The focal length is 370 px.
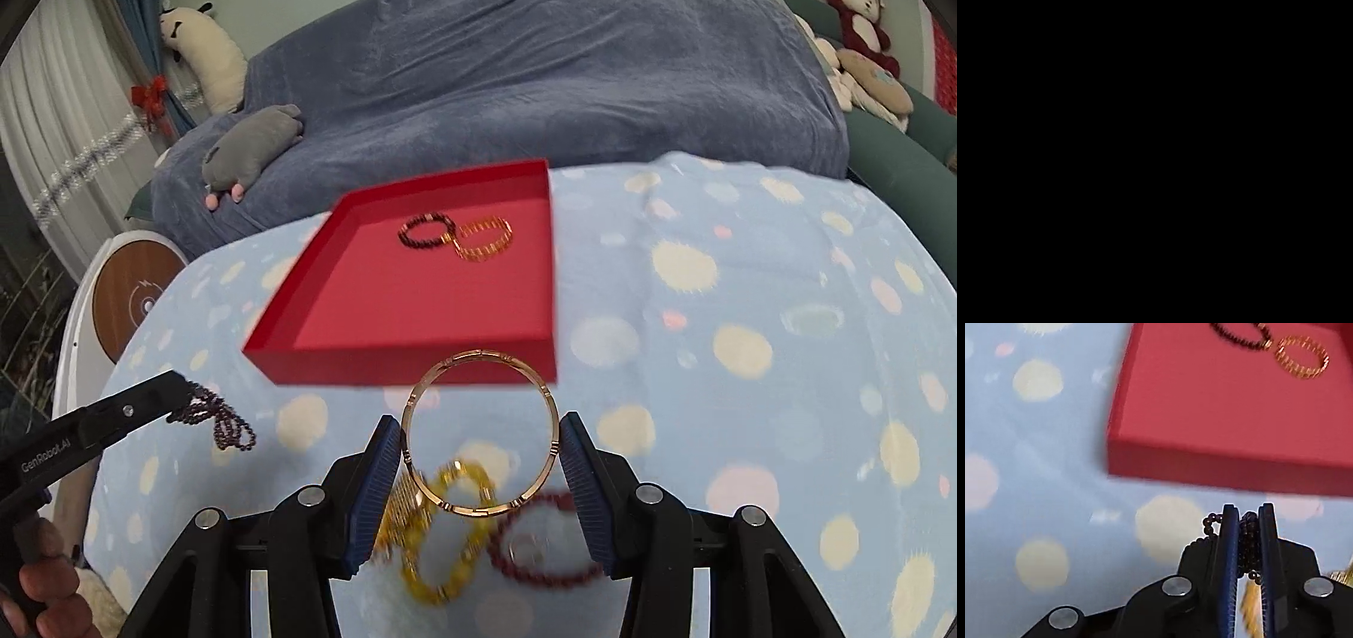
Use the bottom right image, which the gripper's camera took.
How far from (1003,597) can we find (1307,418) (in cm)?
27.8

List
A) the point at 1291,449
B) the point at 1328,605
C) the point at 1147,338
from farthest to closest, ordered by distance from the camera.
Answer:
the point at 1147,338
the point at 1291,449
the point at 1328,605

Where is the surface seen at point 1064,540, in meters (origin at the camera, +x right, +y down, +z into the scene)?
(-0.061, 0.039, 0.232)

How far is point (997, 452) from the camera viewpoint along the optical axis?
0.843 ft

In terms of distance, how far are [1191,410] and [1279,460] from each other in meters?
0.097

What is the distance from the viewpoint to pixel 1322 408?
31.4cm

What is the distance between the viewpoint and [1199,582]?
84 mm

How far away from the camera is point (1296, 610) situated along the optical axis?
0.230 feet

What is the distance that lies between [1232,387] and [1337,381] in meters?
0.121

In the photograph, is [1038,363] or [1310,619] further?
[1038,363]

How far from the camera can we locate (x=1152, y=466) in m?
0.240

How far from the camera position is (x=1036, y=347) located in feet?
1.029

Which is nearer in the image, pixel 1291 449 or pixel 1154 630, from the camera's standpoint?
pixel 1154 630

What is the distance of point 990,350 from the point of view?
307mm

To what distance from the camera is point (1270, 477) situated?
0.241 m

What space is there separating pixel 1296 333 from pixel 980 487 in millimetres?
350

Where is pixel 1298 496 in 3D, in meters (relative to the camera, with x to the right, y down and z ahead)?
(0.103, 0.014, 0.264)

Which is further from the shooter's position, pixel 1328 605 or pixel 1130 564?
pixel 1130 564

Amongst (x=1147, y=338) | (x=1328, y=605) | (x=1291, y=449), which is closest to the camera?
(x=1328, y=605)

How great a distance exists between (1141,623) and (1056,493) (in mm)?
190

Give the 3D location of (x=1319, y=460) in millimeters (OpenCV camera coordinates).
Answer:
(102, -11, 221)

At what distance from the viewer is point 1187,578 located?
0.083 m

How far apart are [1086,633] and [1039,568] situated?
0.529 ft
